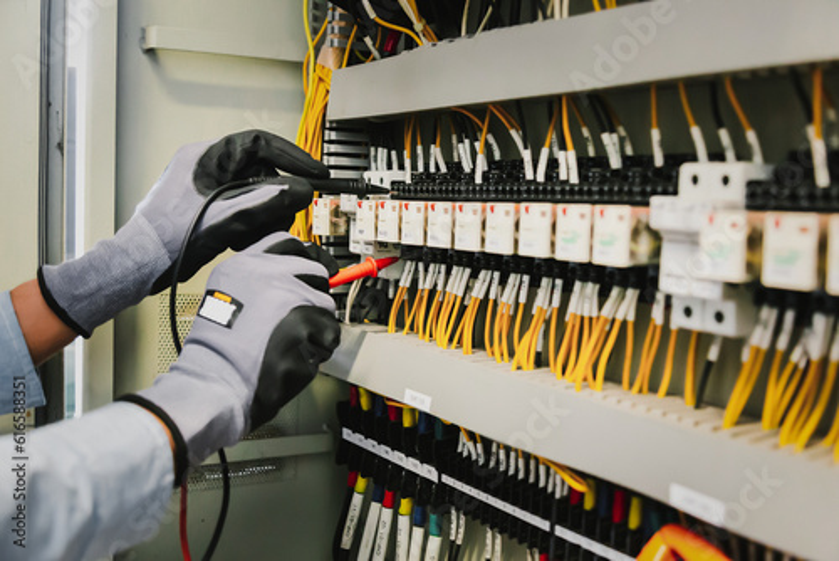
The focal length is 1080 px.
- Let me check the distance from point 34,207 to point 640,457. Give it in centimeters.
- The real-world distance between point 34,207 and point 640,457 is approximately 49.8 cm.
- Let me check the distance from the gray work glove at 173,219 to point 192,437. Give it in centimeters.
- The real-world distance between the gray work glove at 173,219 and point 192,437 is approximately 19.9 cm.
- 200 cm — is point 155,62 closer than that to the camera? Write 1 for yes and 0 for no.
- 1
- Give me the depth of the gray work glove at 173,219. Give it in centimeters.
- In camera coordinates, the gray work glove at 173,219 has a depth of 73.6 cm.
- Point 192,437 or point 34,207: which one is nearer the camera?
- Comparing point 192,437 and point 34,207, the smaller distance from the camera belongs to point 192,437.
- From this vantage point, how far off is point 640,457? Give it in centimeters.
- The camera's distance to point 640,457 comes out to 58.7 cm.
